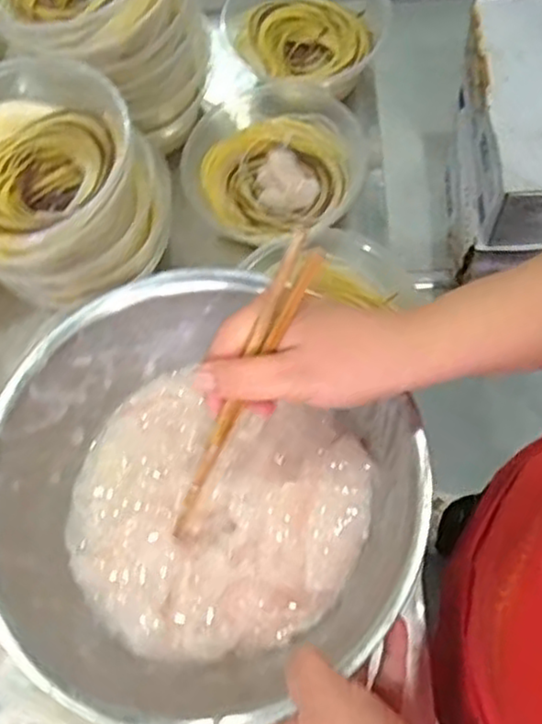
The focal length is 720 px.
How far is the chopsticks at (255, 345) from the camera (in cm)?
40.0
